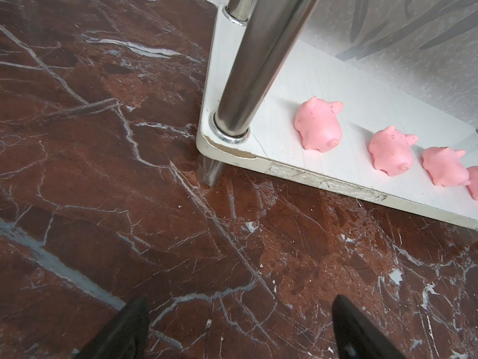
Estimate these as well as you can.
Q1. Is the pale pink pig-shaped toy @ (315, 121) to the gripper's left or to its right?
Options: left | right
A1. right

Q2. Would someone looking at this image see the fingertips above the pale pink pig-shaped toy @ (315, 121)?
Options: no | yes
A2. no

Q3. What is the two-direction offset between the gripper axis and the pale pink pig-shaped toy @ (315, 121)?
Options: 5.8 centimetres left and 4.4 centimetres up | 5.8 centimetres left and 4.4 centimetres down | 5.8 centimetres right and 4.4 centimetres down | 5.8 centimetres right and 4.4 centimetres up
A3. 5.8 centimetres right and 4.4 centimetres up

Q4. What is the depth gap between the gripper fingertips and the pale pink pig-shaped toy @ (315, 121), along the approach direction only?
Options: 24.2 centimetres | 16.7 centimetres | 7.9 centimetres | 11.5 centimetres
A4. 11.5 centimetres

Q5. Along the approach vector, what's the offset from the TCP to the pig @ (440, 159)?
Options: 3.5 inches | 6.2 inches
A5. 6.2 inches

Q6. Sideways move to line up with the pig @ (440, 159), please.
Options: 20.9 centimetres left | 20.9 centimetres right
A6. 20.9 centimetres right

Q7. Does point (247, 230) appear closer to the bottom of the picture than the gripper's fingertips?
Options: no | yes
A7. no

